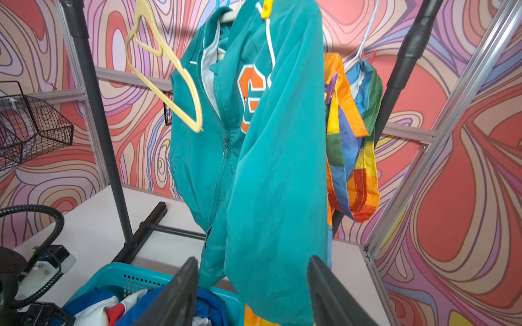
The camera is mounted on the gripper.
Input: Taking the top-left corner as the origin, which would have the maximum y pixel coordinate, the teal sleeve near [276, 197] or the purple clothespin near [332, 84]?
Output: the teal sleeve
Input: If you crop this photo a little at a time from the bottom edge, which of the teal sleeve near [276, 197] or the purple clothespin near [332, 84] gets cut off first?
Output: the teal sleeve
